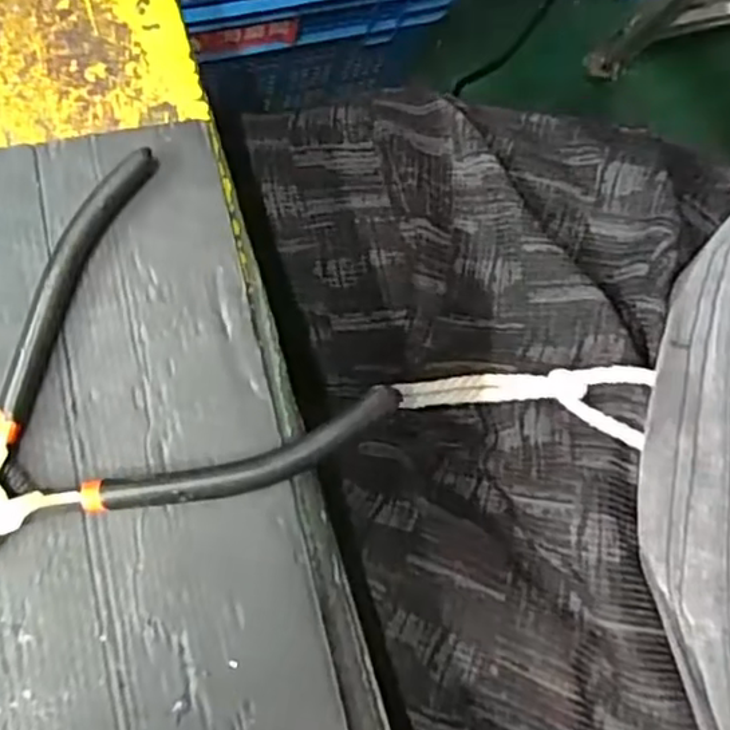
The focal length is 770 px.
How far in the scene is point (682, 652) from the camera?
34.4 centimetres

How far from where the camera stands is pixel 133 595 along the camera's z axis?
248 mm

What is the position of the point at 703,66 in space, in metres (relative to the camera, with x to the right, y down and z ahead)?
(0.526, -0.472, 1.235)

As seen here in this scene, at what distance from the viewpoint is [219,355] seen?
26.2cm

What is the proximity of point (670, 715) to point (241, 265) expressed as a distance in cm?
23.4

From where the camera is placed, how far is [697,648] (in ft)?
1.112

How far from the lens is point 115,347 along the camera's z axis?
0.256 metres

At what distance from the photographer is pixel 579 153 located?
42.1cm

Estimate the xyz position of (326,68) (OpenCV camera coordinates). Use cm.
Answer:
(-4.9, -37.9, 94.9)

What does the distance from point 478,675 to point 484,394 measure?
11.6 cm

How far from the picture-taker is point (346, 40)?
873 mm

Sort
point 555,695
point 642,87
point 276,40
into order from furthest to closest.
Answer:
1. point 642,87
2. point 276,40
3. point 555,695

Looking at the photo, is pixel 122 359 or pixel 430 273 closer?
pixel 122 359

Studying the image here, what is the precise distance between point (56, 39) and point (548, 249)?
240mm

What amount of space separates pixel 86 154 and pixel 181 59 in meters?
0.053

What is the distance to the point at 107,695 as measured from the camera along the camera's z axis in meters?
0.244

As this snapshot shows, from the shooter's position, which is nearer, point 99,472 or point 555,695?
point 99,472

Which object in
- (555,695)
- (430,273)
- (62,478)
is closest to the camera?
(62,478)

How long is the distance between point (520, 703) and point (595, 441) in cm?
10.8

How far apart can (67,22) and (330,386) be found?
239mm

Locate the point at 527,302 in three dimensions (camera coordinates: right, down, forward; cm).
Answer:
(7.7, -3.2, 38.9)

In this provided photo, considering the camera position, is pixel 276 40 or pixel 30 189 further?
pixel 276 40

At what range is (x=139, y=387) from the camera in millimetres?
255
